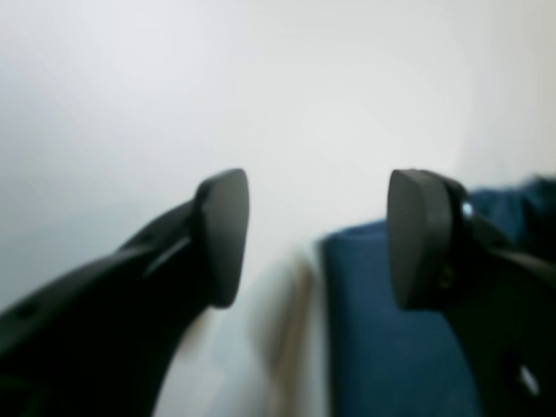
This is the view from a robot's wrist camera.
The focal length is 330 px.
The camera sees the surface at (270, 368) at a depth of 15 cm.
Out of the surface at (214, 354) and the surface at (386, 23), closest to the camera is the surface at (214, 354).
Between the surface at (362, 37) and the surface at (58, 18), the one more in the foreground is the surface at (58, 18).
The distance from the camera to the surface at (368, 8) comes out to 18 cm.
The camera sees the surface at (12, 54) at a depth of 11 cm.
